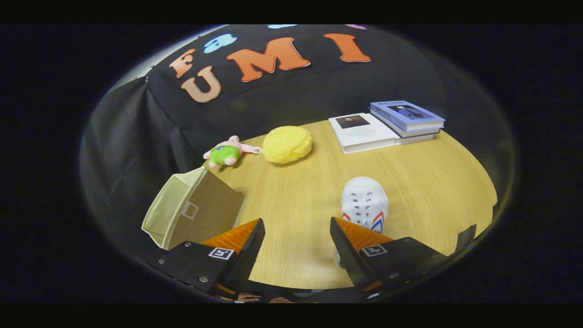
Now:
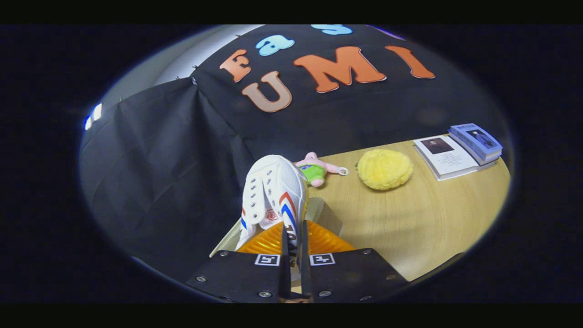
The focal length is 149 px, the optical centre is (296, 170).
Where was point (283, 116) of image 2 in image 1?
[214, 106]
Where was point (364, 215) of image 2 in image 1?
[264, 189]
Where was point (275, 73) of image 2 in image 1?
[209, 67]
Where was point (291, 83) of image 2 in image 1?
[221, 75]
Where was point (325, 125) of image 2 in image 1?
[249, 111]
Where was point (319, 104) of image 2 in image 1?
[245, 92]
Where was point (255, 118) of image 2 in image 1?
[190, 109]
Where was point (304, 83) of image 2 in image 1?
[233, 74]
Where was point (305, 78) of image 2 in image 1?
[234, 69]
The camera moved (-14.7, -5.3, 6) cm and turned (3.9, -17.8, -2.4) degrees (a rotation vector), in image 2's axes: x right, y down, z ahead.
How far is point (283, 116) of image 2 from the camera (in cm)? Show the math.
Match in image 1: (214, 106)
Lens distortion: too large to triangulate
Estimated depth: about 74.2 cm
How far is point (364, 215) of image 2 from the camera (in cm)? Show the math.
Match in image 1: (264, 189)
Lens distortion: too large to triangulate
Estimated depth: about 35.4 cm
